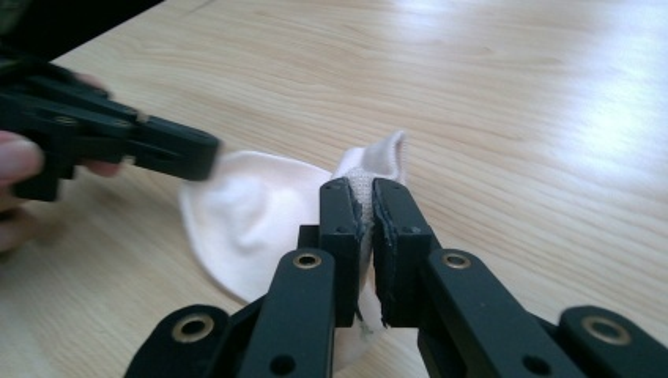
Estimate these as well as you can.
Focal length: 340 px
Work out how far the sock at (254, 213) is from the camera's viewpoint.
18.3 centimetres

Looking at this photo, is the spot at pixel (497, 55) or the spot at pixel (361, 131) farther from where the picture was taken?
the spot at pixel (497, 55)

What's the front-to-back distance from the spot at pixel (322, 208) to the spot at pixel (226, 144), relative to the camera?
15.5 centimetres

